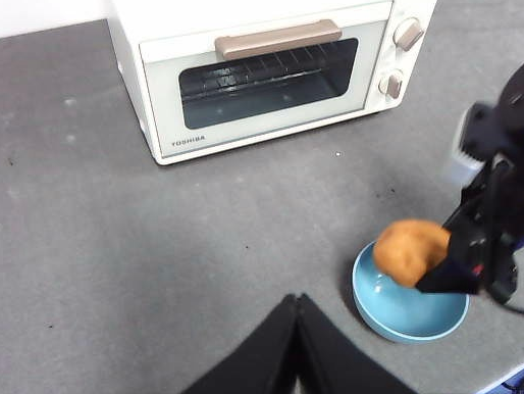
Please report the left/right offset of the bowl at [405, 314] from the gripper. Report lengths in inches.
It's 4.6 in right.
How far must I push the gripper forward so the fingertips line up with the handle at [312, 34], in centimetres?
Still 41.3 cm.
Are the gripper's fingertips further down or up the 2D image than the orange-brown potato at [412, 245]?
The gripper's fingertips are further down in the 2D image.
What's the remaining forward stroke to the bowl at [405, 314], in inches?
13.0 in from the fingertips.
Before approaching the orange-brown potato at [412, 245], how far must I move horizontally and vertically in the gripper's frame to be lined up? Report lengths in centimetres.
Shift 10.8 cm right and 10.7 cm down.
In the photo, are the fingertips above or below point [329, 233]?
The fingertips appear below point [329, 233] in the photo.
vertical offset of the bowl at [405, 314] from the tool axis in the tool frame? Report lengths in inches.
Shift 8.1 in down.
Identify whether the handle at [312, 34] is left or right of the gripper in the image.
Right, I think.
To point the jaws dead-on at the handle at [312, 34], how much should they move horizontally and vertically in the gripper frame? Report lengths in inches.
Go 0.6 in right and 3.1 in up.
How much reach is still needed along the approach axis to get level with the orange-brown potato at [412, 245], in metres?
0.294 m from the fingertips.
